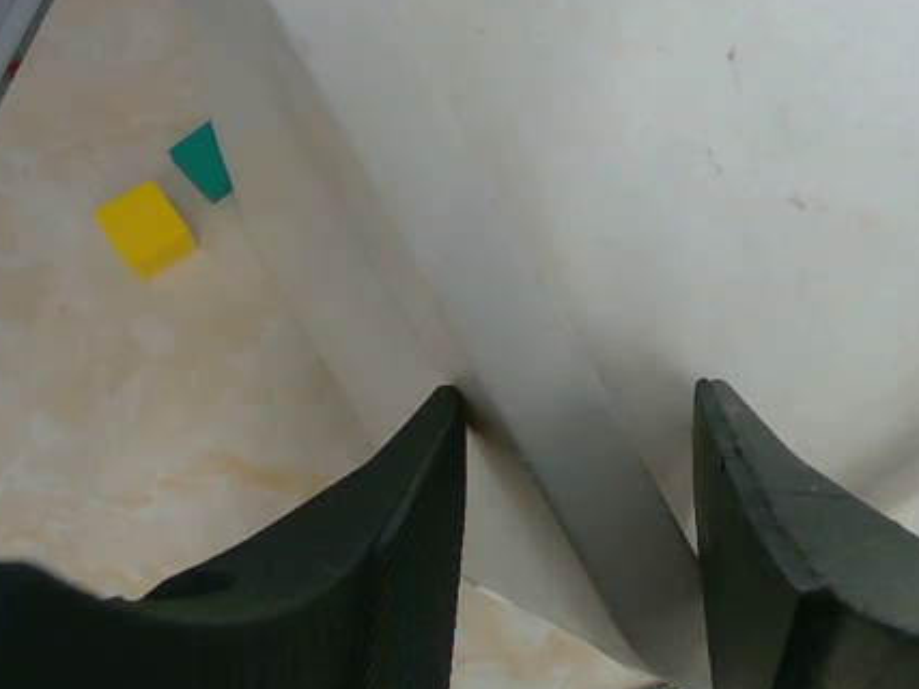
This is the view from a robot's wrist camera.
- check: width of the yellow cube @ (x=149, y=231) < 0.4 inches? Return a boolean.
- False
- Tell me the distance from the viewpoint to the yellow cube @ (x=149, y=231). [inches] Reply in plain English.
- Estimated at 13.6 inches.
